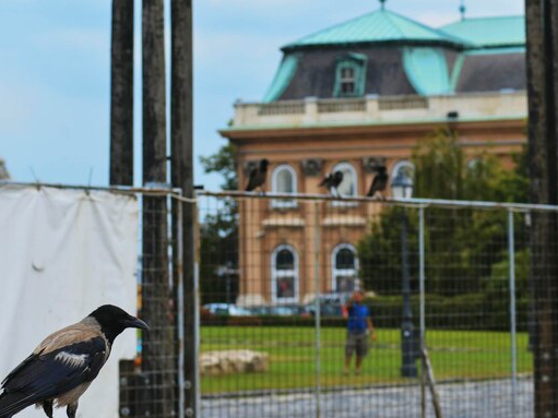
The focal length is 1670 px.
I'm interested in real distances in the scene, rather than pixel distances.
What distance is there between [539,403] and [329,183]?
3398mm

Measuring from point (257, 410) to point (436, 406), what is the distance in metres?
6.80

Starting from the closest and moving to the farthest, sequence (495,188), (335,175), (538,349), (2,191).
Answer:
1. (2,191)
2. (538,349)
3. (335,175)
4. (495,188)

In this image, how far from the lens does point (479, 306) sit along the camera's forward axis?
21034 mm

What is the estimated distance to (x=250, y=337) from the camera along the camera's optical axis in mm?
16609

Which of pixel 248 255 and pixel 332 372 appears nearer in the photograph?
pixel 248 255

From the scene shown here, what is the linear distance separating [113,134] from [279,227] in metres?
3.41

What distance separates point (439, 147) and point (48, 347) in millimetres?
68844

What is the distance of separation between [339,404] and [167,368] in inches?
505

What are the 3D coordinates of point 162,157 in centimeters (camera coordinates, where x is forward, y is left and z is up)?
(1072, 75, 33)

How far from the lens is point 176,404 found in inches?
422

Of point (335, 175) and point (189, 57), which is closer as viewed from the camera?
point (189, 57)

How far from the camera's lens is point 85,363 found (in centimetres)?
703

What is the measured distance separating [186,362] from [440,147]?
2571 inches

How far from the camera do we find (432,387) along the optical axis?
16.3m

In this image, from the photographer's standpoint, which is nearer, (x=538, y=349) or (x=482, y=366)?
(x=538, y=349)

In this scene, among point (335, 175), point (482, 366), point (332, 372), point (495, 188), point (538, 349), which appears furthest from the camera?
point (495, 188)

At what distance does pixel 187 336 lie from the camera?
10.8 metres

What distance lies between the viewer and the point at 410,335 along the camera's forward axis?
23295mm

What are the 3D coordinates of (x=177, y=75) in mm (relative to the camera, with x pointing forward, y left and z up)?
(10995, 668, 877)

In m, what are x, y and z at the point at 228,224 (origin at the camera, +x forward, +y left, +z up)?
(18.98, 0.57, -0.17)

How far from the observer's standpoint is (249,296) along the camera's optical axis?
14.2m

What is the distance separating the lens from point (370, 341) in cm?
2582
